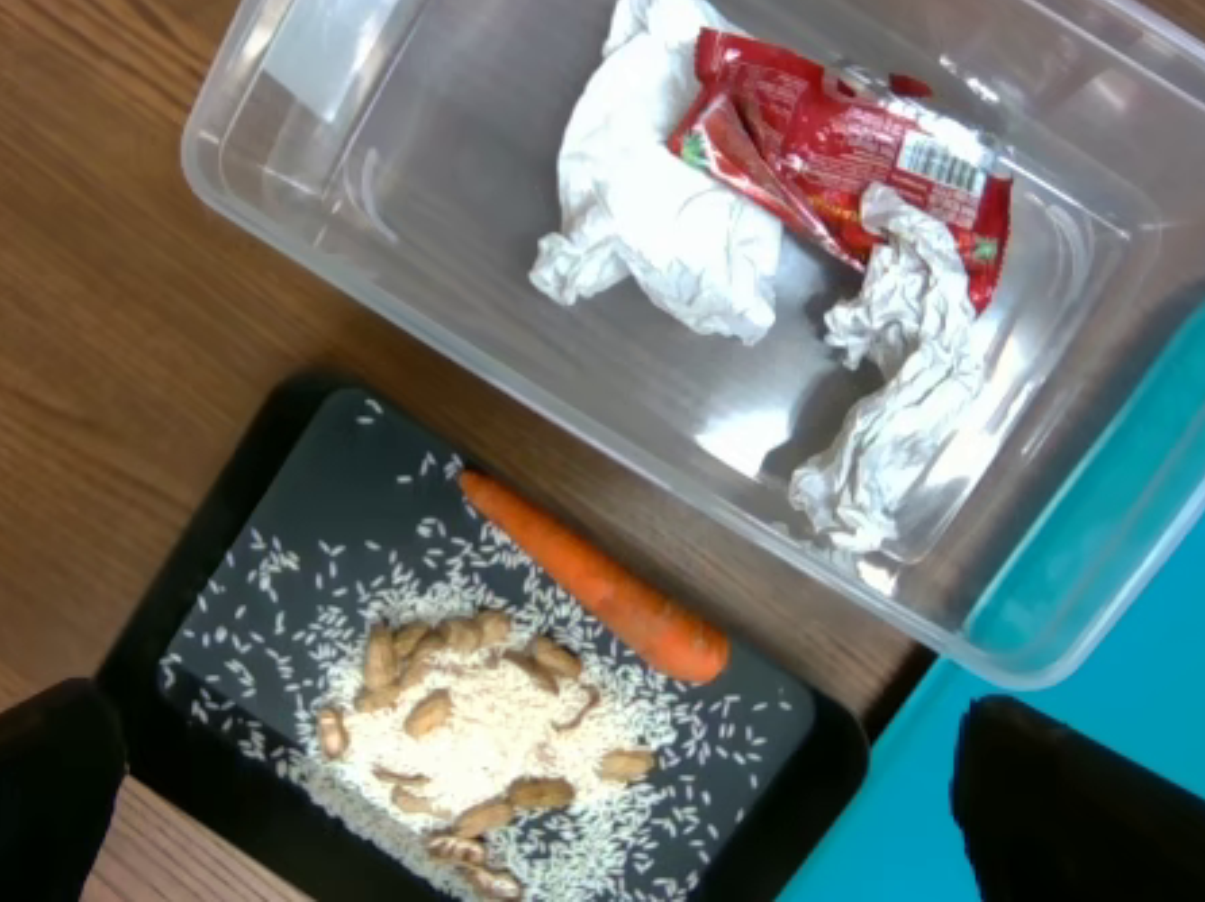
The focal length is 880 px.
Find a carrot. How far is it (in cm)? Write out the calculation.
Pixel: (665, 633)
Edge pixels: (471, 504), (720, 671)
Apparent size = sqrt((720 - 471)**2 + (671 - 504)**2) = 300 px
Real size ~ 11.9 cm
Depth = focal length * real size / apparent size = 880 * 11.9 / 300 = 34.9 cm
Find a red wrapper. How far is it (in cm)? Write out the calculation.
Pixel: (798, 130)
Edge pixels: (692, 106), (1009, 216)
Apparent size = sqrt((1009 - 692)**2 + (216 - 106)**2) = 336 px
Real size ~ 12.3 cm
Depth = focal length * real size / apparent size = 880 * 12.3 / 336 = 32.2 cm
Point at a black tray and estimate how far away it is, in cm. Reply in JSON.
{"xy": [330, 428], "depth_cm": 37.3}
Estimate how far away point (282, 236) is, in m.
0.273
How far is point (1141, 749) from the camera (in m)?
0.361
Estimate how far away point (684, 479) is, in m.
0.319
